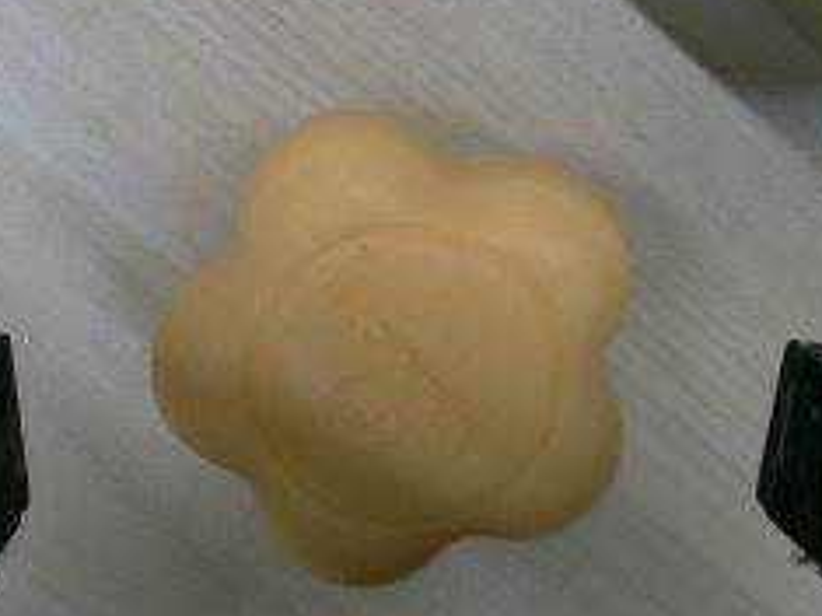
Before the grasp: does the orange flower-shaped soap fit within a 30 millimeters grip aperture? no
